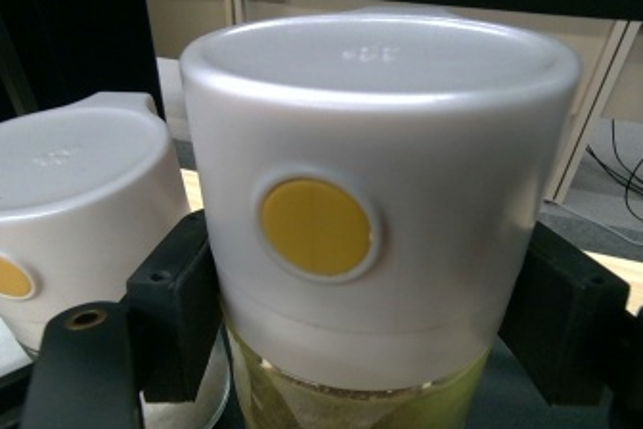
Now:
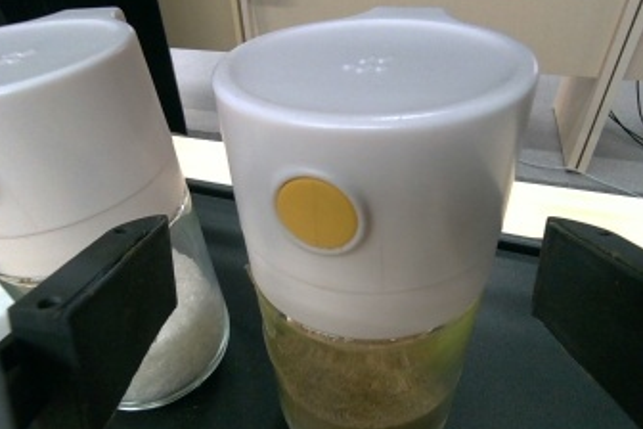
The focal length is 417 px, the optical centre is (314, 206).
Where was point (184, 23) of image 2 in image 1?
[178, 35]
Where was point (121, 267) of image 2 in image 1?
on the gripper
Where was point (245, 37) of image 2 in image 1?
hidden
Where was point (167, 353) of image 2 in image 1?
[175, 414]
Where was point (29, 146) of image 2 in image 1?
[78, 250]
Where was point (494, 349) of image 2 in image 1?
[477, 409]
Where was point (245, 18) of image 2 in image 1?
hidden
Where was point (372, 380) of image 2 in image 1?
out of view
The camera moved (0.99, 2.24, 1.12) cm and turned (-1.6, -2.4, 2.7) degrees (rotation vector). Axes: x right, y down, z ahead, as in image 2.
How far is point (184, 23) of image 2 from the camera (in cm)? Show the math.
Match in image 1: (178, 35)
Lens distortion: small
Without the rotation = (178, 35) rotated by (1.6, 2.4, -2.7) degrees = (187, 30)
Parallax in y = 30 − 23 = 7 px, too small to triangulate
Depth by eye ≈ 159.8 cm
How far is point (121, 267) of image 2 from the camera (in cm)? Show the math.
Match in image 1: it moves with the camera, so can't triangulate
Depth by eye ≈ 7.2 cm
